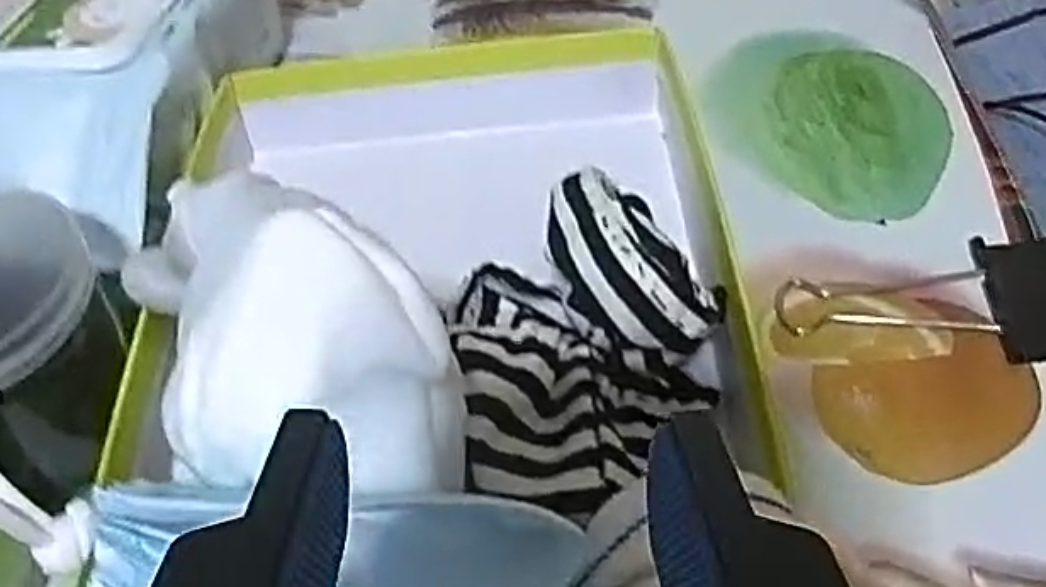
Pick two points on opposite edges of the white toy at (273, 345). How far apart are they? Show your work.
True span ≈ 5.3 cm
Opposite edges: (169, 370), (439, 306)
Span in the image = √((439 − 169)² + (370 − 306)²) = 277 px
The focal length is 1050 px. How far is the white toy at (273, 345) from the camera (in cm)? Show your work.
Depth = focal length × true span / span in the image = 1050 × 5.3 / 277 = 20.1 cm
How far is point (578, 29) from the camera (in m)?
0.413
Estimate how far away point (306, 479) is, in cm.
10.4
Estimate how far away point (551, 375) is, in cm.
23.1
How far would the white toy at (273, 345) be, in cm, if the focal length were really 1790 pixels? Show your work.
Depth = focal length × true span / span in the image = 1790 × 5.3 / 277 = 34.2 cm
